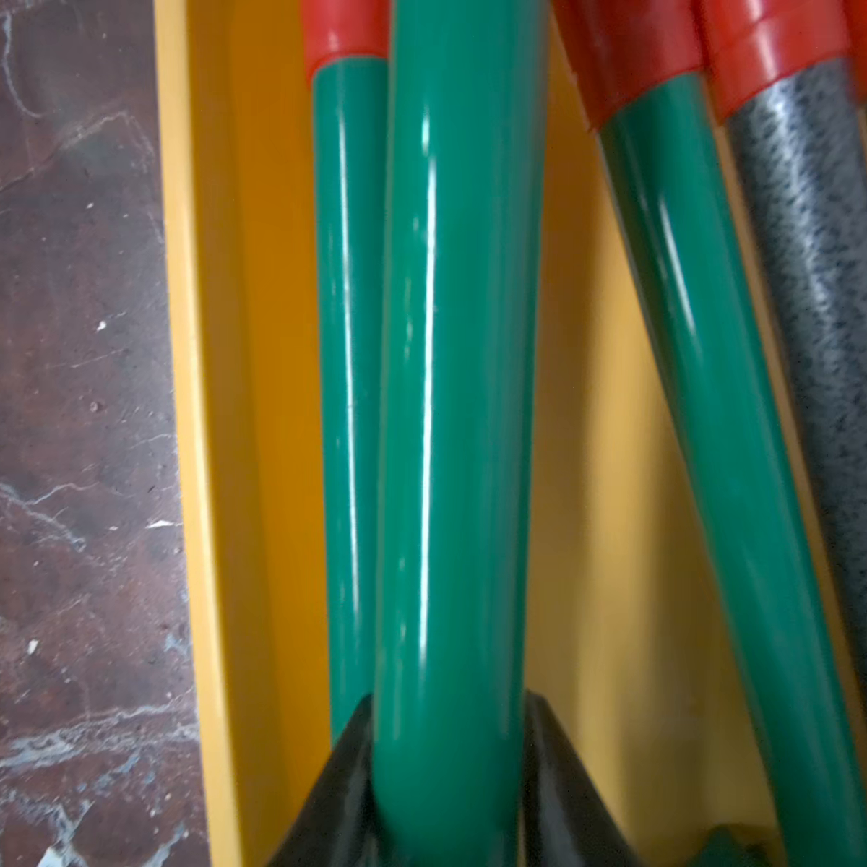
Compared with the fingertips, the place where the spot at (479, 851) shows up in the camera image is lower.
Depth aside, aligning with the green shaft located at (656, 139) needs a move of 40 mm to the right and 94 mm up.
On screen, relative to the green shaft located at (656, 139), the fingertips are lower.
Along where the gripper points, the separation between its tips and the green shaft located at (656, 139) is 49 mm.
